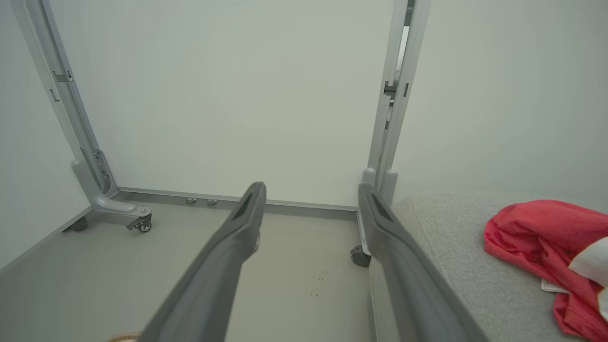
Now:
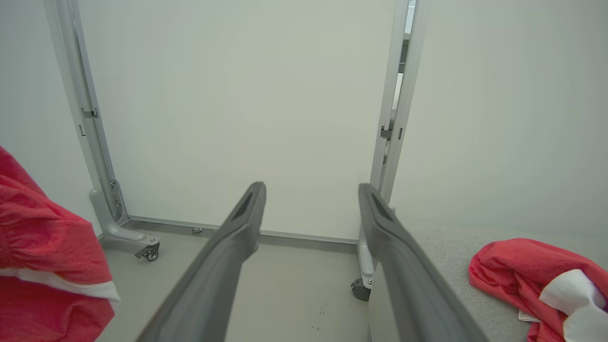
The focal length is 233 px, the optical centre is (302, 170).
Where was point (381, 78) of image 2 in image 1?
[386, 25]
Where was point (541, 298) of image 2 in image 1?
[571, 266]
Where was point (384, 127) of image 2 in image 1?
[388, 83]
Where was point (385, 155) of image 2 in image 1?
[388, 120]
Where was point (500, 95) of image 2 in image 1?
[520, 45]
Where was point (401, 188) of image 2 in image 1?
[404, 152]
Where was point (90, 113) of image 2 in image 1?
[63, 76]
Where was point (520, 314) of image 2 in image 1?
[544, 284]
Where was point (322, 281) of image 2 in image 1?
[320, 248]
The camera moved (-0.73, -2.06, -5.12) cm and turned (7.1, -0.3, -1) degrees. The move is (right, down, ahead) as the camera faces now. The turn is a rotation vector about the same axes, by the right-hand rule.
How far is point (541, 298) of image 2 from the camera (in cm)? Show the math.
In image 1: (571, 266)
Lens distortion: too large to triangulate
Depth ≈ 25.2 cm
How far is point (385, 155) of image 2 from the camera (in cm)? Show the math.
In image 1: (388, 120)
Lens distortion: small
Without the rotation = (388, 120) rotated by (-7.1, 0.3, 1) degrees = (388, 151)
Disparity in y = 151 − 155 = -4 px, too small to triangulate
Depth ≈ 73.1 cm
